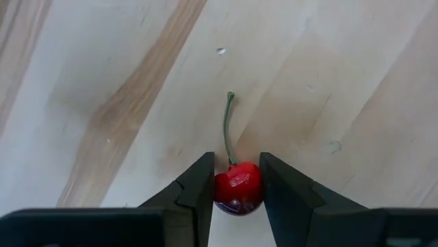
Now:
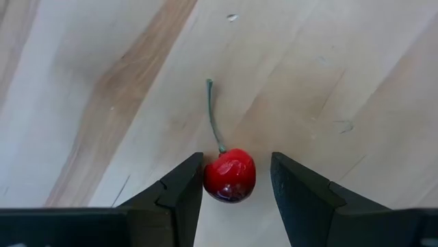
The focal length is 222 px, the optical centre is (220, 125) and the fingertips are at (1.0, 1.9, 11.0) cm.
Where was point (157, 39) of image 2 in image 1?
[151, 73]
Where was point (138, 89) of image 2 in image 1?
[133, 121]
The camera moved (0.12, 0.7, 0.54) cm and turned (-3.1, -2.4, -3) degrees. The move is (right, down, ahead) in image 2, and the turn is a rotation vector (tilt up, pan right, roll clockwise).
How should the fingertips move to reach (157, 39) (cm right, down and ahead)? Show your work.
Match in image 1: (151, 73)
Lens distortion: small
Without the rotation = (151, 73) rotated by (3.1, 2.4, 3) degrees = (163, 58)
Parallax in y = 58 - 39 = 19 px
Pixels from centre = 58 - 125 = -67 px
Depth = (focal length * move down - pixels from centre * move ahead) / parallax = (222 * 0.7 - (-67) * 0.54) / 19 = (155.4 - (-36.18)) / 19 = 191.58 / 19 = 10.1 cm
Right of the camera = (x - centre x) * depth / focal length = (157 - 220) * 10.1 / 222 = -2.9 cm
Down from the camera = (y - centre y) * depth / focal length = (39 - 125) * 10.1 / 222 = -3.9 cm
Offset = (right, down, depth) - fingertips = (-2.9, -3.9, 10.1) - (1.0, 1.9, 11.0) = (-3.9, -5.8, -0.9) cm
Would closing now pinch that exact spot? no
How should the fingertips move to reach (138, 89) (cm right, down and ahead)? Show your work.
Match in image 1: (133, 121)
Lens distortion: small
Without the rotation = (133, 121) rotated by (3.1, 2.4, 3) degrees = (144, 105)
Parallax in y = 105 - 89 = 16 px
Pixels from centre = 105 - 125 = -20 px
Depth = (focal length * move down - pixels from centre * move ahead) / parallax = (222 * 0.7 - (-20) * 0.54) / 16 = (155.4 - (-10.8)) / 16 = 166.2 / 16 = 10.4 cm
Right of the camera = (x - centre x) * depth / focal length = (138 - 220) * 10.4 / 222 = -3.8 cm
Down from the camera = (y - centre y) * depth / focal length = (89 - 125) * 10.4 / 222 = -1.7 cm
Offset = (right, down, depth) - fingertips = (-3.8, -1.7, 10.4) - (1.0, 1.9, 11.0) = (-4.8, -3.6, -0.6) cm
Would closing now pinch that exact spot? no
